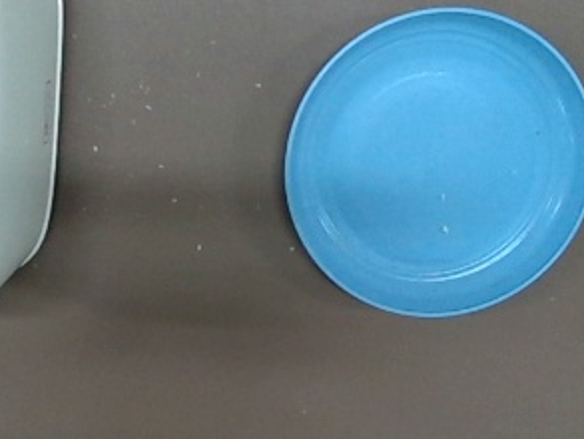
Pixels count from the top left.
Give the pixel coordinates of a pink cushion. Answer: I can't tell, because I don't see any pink cushion.
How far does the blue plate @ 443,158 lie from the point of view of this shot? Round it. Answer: about 52 centimetres
